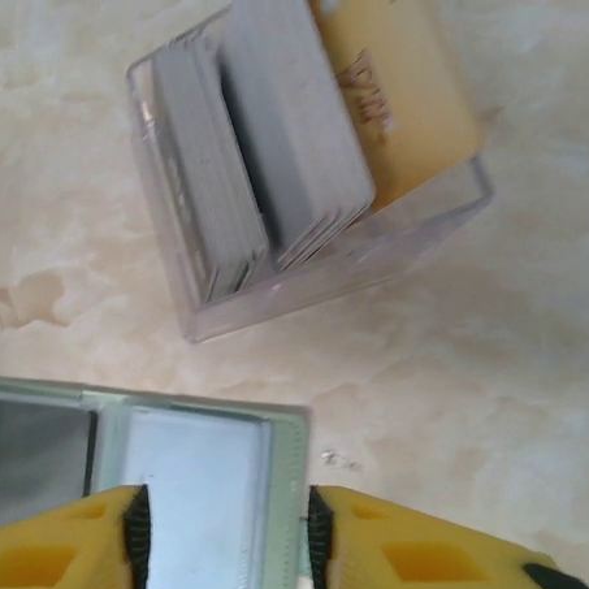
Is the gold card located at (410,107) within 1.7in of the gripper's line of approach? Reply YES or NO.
NO
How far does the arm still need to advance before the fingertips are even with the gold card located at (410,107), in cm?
9.8cm
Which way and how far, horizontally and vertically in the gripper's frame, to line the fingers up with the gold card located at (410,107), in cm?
right 5.6cm, up 6.3cm
